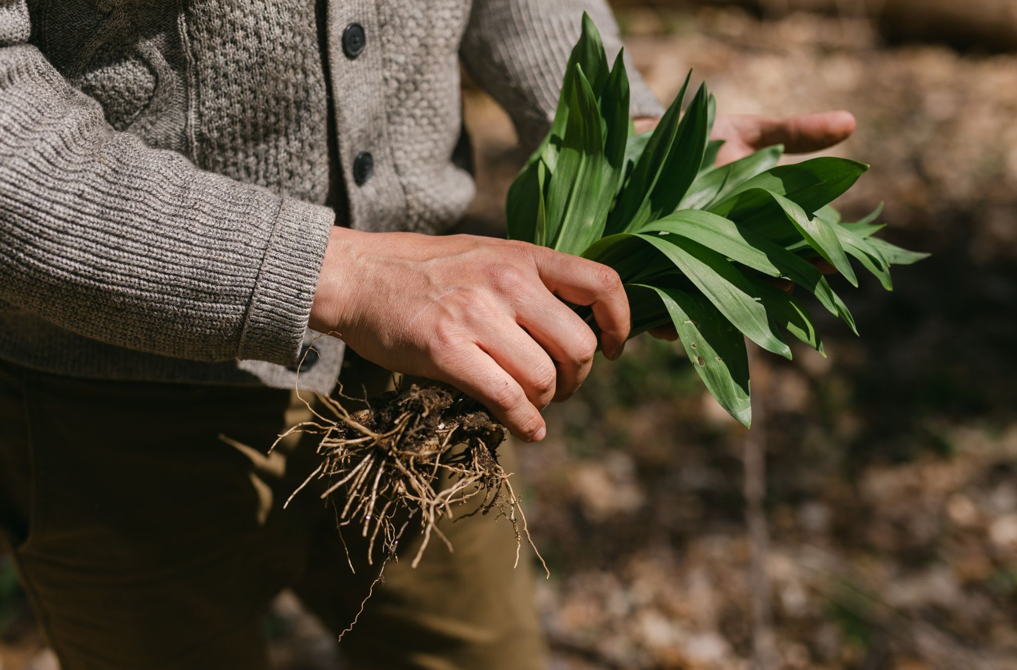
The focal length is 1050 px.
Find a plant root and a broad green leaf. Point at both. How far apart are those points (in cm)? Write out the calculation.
Plant root: pixel (409, 466), depth ≈ 49.8 cm
Broad green leaf: pixel (747, 250), depth ≈ 50.8 cm
Offset across the image ≈ 19.2 cm
Depth offset = 50.8 - 49.8 = 1.0 cm
Straight-line distance = sqrt(offset across the image^2 + depth offset^2) = sqrt(19.2^2 + 1.0^2) = 19.2 cm
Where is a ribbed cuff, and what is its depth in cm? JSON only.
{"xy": [287, 284], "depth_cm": 44.0}
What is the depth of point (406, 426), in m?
0.50
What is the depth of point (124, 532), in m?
0.56
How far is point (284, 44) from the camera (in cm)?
47.7
